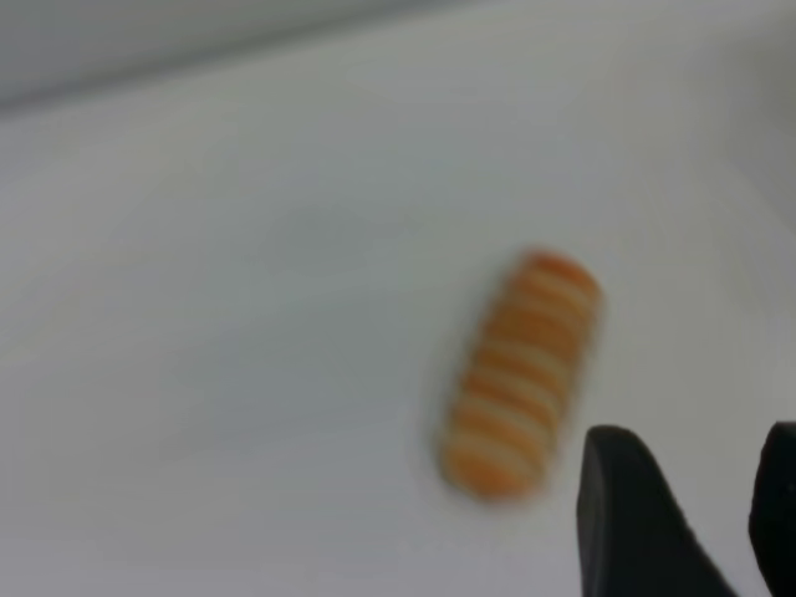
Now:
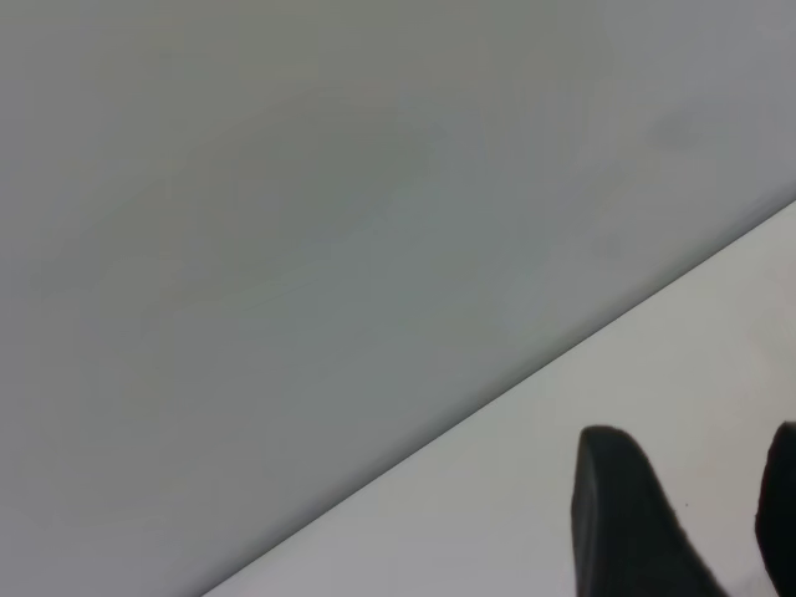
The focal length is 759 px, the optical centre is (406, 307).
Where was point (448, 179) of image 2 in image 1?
out of view
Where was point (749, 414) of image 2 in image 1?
[681, 78]
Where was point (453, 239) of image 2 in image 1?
out of view
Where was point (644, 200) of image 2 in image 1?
out of view
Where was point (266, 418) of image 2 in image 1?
out of view
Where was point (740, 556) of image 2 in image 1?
[630, 169]
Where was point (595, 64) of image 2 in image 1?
out of view
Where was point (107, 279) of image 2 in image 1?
out of view
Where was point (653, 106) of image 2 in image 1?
out of view
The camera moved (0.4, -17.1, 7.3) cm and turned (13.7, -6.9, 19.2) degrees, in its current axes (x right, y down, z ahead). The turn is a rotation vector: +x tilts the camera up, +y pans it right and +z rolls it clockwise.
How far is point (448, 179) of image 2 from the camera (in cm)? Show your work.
Match in image 1: out of view, so can't triangulate
Depth by eye ≈ 44.0 cm
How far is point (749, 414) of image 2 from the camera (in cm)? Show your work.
Match in image 1: (681, 78)
Lens distortion: small
Corrected for the turn = (681, 78) rotated by (-13.7, 6.9, -19.2) degrees = (707, 167)
Disparity in y = 167 − 414 = -247 px
Pixels from centre = 167 − 307 = -140 px
Depth = (focal length × move down − pixels from centre × move ahead) ÷ disparity = (759 × (-17.1) − (-140) × 7.3) ÷ (-247) = (-12978.9 − (-1022)) ÷ (-247) = -11956.9 ÷ (-247) = 48.4 cm
